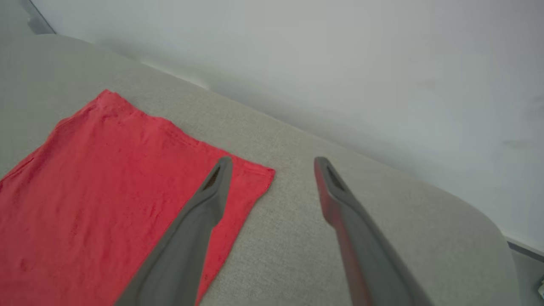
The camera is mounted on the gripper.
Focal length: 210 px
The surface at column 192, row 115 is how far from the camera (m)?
0.363
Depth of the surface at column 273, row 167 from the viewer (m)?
0.319
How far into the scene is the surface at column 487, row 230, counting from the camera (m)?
0.313
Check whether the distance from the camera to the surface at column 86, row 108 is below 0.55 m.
yes
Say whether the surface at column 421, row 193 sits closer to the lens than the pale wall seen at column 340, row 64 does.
yes
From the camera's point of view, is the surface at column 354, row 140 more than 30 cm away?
yes
